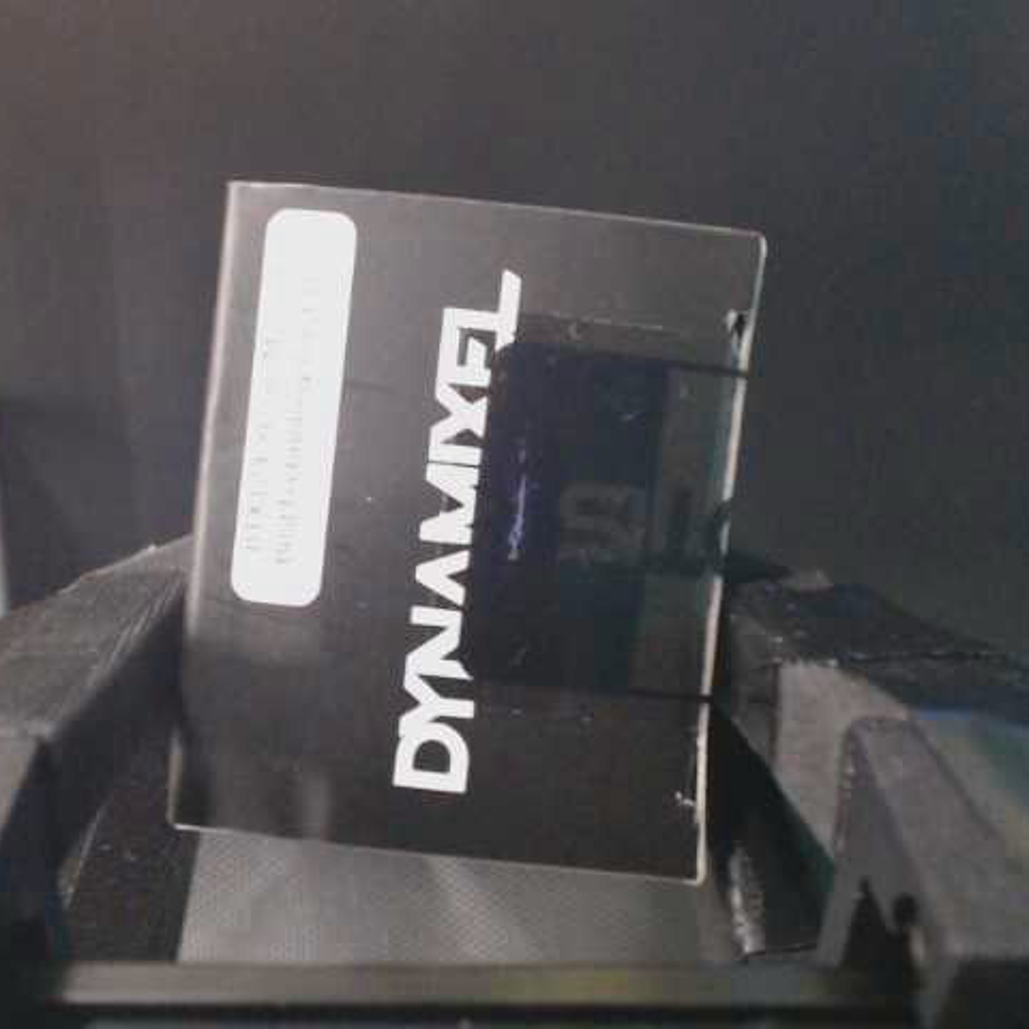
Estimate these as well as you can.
Hey, how wide's the box at column 476, row 401, in millimetres?
Approximately 47 mm.
